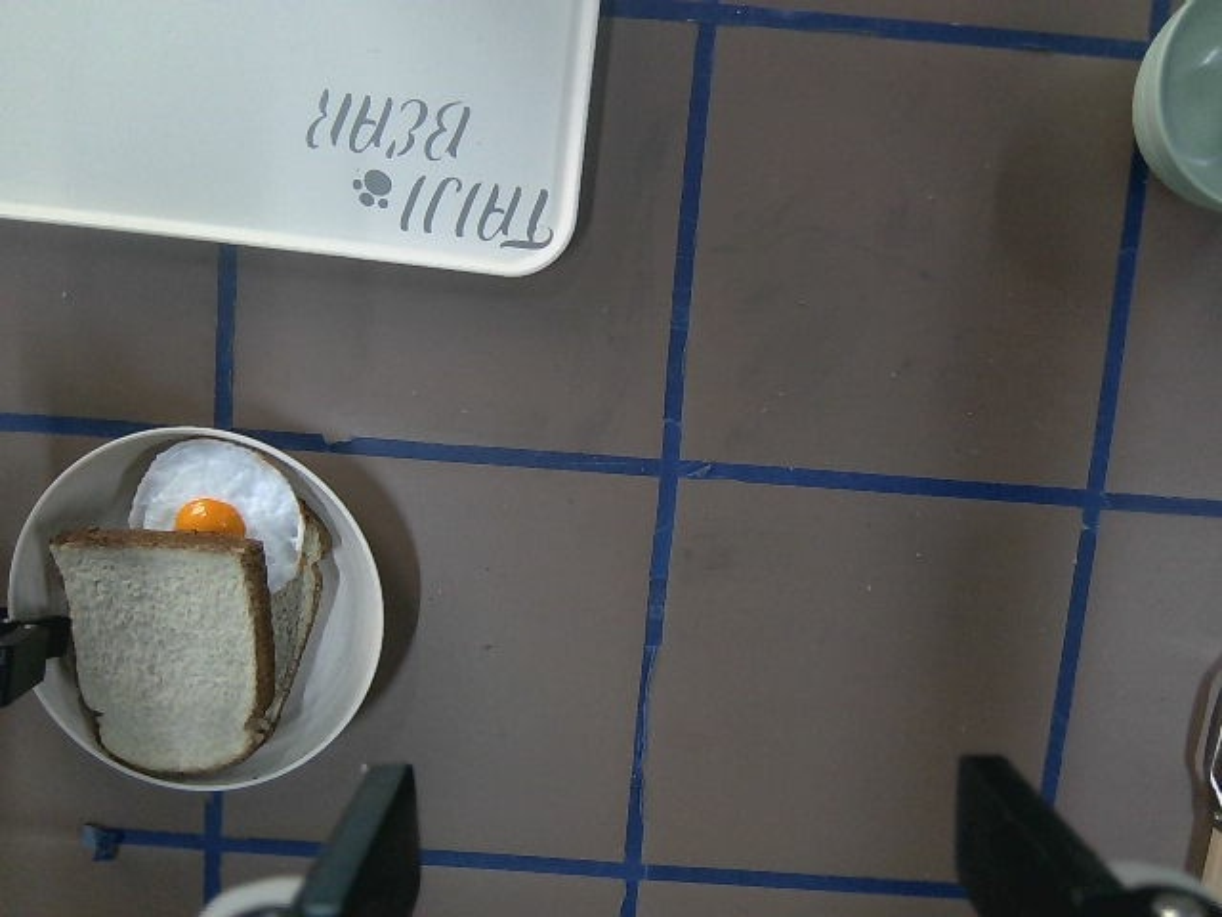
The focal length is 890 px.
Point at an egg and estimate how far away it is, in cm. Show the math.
Position in the image: (205, 486)
Opposite edges: (150, 469), (302, 540)
Span in pixels = √((302 − 150)² + (540 − 469)²) = 168 px
Physical span ≈ 8.7 cm
Depth = focal length × physical span / span in pixels = 890 × 8.7 / 168 = 46.1 cm
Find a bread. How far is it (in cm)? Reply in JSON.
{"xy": [167, 606], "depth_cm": 45.9}
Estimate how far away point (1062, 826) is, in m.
0.121
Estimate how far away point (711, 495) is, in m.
0.494
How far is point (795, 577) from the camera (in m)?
0.501
